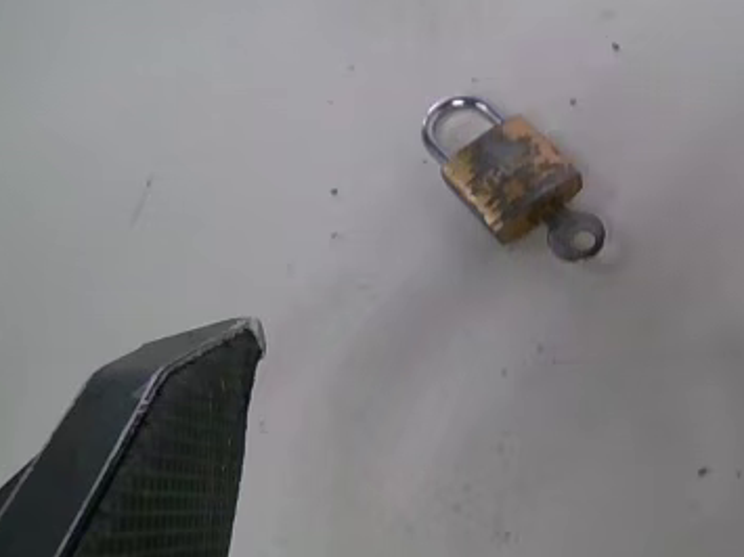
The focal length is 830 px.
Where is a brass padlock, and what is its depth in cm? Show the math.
Location: (508, 172)
Edges: (473, 215), (554, 145)
Size in pixels = sqrt((554 - 473)**2 + (215 - 145)**2) = 107 px
Actual size ~ 2.3 cm
Depth = focal length * actual size / size in pixels = 830 * 2.3 / 107 = 17.8 cm
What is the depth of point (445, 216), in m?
0.187
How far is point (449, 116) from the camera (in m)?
0.200
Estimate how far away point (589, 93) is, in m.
0.193
